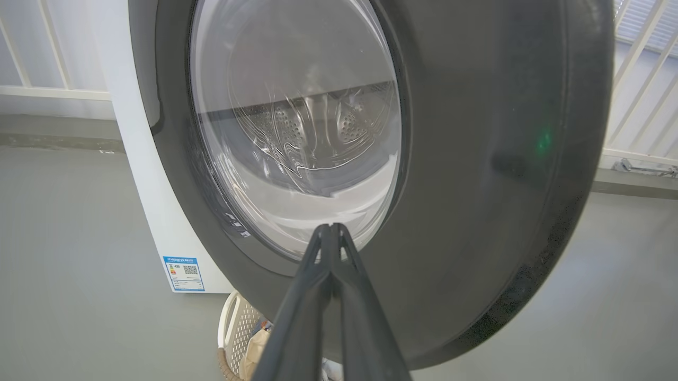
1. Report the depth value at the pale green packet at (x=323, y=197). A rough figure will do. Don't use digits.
No pale green packet in this image.
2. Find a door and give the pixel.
(x=476, y=159)
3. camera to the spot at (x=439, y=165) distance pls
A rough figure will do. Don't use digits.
One hundred forty-five millimetres.
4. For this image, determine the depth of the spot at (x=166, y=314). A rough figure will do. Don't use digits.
Five hundred forty-seven millimetres.
